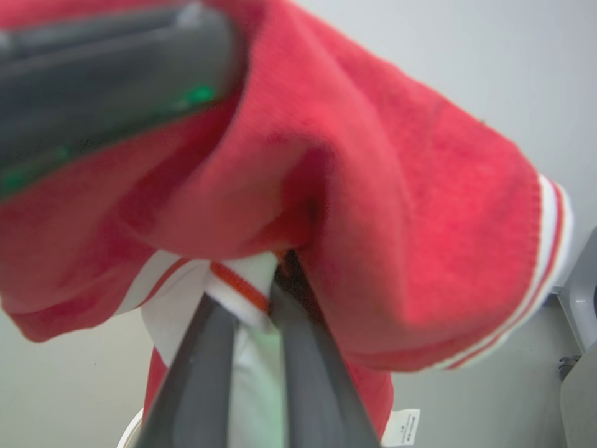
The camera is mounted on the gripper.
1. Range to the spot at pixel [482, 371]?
0.600m
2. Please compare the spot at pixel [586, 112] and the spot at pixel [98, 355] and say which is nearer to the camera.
the spot at pixel [586, 112]
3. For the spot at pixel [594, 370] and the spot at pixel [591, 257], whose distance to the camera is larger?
the spot at pixel [591, 257]
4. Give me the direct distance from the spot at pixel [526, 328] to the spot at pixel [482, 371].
0.159m
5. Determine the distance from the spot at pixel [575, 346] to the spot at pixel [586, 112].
0.450m
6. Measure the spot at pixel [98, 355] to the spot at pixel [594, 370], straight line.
0.861m
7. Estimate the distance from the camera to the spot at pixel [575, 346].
0.634m
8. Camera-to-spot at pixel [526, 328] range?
0.672m
